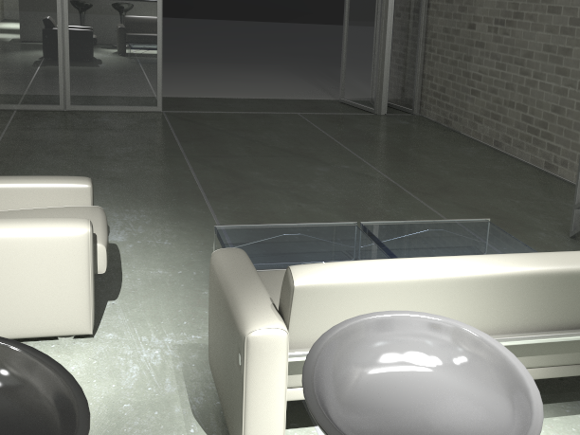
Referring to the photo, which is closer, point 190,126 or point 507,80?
point 507,80

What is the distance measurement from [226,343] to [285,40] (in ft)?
66.8

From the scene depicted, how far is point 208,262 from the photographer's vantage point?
485 cm

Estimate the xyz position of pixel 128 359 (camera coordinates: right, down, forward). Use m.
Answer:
(-0.68, 0.60, 3.62)

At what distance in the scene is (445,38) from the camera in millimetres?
9846

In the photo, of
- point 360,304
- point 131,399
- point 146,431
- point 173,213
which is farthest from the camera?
point 173,213

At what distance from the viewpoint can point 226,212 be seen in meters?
5.89

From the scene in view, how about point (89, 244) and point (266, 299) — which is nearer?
point (266, 299)

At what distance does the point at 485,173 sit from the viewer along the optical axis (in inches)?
294

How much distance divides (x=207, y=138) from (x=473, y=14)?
3.24 m

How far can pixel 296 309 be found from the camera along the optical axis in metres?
2.69

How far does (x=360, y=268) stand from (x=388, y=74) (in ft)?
26.5

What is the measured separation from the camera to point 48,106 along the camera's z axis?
31.8 feet

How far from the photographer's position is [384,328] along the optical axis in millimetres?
1742

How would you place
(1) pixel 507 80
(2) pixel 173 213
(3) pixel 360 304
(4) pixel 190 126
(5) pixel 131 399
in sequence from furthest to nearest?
(4) pixel 190 126 → (1) pixel 507 80 → (2) pixel 173 213 → (5) pixel 131 399 → (3) pixel 360 304

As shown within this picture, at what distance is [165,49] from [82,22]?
856 cm

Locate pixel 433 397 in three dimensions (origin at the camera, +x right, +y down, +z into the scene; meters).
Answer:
(0.28, 0.36, 1.65)

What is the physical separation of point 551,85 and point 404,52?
3.54 metres

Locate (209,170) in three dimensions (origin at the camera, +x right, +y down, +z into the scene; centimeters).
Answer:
(-67, -40, 715)

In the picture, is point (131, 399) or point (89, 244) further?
point (89, 244)

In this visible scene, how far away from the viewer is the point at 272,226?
15.4 ft

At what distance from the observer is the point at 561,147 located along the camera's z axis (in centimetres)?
738

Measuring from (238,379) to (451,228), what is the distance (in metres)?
2.36
